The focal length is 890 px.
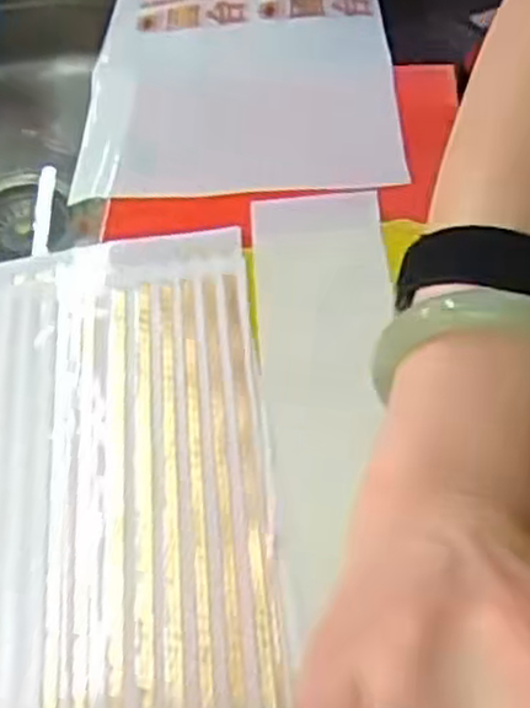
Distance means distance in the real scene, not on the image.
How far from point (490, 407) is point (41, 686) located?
0.22 m

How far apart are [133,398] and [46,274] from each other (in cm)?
10.0

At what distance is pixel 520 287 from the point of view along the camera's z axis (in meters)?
0.28

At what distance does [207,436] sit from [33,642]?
123 mm

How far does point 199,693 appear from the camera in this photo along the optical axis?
1.173 feet

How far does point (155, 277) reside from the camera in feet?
1.64

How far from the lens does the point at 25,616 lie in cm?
38.5

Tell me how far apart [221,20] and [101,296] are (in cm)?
29.8

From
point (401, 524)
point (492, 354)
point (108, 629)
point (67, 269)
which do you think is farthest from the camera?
point (67, 269)

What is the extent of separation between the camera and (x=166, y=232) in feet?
1.70

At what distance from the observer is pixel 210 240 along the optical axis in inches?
19.98

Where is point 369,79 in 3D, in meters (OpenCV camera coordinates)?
(0.071, -0.189, 0.612)

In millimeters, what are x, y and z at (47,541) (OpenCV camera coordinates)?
(-101, 87, 407)

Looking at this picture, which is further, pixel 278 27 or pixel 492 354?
pixel 278 27

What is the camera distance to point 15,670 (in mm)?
367

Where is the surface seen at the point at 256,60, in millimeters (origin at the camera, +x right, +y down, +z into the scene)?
(-7, -208, 623)

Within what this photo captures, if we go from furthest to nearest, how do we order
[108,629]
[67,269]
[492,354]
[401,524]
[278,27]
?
[278,27]
[67,269]
[108,629]
[492,354]
[401,524]

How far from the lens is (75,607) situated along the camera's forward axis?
0.38m

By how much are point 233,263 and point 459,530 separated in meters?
0.28

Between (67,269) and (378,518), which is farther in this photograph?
(67,269)

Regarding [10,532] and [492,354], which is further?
[10,532]

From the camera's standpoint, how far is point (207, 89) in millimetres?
618

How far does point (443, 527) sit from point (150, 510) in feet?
0.64
